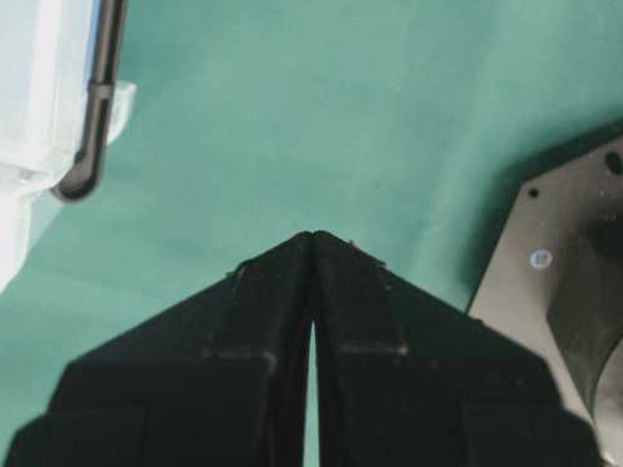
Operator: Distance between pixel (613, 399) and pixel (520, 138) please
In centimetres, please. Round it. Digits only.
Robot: 14
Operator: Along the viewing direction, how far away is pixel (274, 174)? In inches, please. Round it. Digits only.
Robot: 17
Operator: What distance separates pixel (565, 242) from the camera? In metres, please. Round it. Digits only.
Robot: 0.41
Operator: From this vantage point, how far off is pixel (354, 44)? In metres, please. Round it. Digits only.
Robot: 0.40
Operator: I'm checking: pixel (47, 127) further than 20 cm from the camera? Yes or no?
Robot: Yes.
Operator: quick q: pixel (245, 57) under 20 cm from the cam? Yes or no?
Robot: No.
